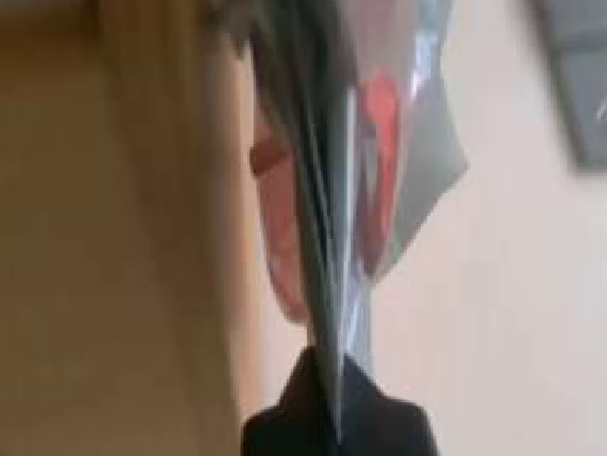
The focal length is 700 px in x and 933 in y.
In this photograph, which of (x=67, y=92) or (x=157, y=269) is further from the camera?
(x=157, y=269)

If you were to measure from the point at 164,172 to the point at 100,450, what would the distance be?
0.331ft

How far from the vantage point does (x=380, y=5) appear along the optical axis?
0.409 feet

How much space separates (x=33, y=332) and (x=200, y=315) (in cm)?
4.0

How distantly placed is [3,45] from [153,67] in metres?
0.03

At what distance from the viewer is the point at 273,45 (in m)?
0.12

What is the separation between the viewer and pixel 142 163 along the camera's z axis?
129 mm

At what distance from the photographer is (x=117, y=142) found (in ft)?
0.41

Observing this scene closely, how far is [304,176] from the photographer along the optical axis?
0.12m

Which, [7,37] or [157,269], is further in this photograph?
[157,269]

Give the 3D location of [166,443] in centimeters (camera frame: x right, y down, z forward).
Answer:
(-4.2, 4.9, 20.7)

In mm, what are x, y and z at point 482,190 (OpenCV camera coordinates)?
(126, -19, 505)

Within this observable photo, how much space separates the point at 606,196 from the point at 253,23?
0.44 metres

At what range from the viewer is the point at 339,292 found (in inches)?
4.69

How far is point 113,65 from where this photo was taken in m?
0.12

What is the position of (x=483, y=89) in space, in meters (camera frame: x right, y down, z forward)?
(0.136, -0.078, 0.547)

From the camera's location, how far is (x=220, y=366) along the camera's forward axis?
180 millimetres

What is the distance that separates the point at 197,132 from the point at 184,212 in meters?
0.02

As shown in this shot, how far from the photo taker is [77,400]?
0.18 m

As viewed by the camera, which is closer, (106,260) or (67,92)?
(67,92)
